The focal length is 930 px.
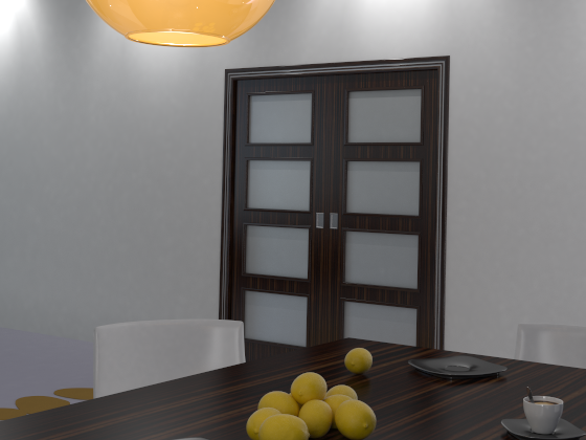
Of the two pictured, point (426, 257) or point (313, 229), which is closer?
point (426, 257)

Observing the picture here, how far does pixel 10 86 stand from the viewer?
7926mm

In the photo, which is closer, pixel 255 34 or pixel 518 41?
pixel 518 41

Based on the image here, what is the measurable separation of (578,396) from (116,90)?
551 centimetres

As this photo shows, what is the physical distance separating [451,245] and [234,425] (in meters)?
3.72

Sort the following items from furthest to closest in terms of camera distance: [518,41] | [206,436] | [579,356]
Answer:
[518,41], [579,356], [206,436]

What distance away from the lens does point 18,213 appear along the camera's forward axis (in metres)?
7.89

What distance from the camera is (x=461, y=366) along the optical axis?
8.49 feet

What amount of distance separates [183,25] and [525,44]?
13.5ft

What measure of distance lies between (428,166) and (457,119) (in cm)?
34

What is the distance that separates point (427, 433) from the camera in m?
1.93

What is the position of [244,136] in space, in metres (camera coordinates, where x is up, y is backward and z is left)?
(0.58, -6.47, 0.34)

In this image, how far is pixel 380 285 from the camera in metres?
5.87

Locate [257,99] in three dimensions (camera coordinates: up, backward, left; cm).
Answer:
(84, -641, 24)

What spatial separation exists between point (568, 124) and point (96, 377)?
312 cm

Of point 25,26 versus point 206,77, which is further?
point 25,26

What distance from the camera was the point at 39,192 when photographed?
772cm

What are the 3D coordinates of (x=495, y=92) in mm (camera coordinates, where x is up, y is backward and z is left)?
(740, -5325, -1181)

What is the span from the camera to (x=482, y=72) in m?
5.37

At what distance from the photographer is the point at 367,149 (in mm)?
5874

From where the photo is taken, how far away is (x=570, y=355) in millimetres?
3227

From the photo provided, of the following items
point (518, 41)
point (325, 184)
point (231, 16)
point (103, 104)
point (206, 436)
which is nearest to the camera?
point (231, 16)

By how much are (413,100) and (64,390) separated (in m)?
2.75
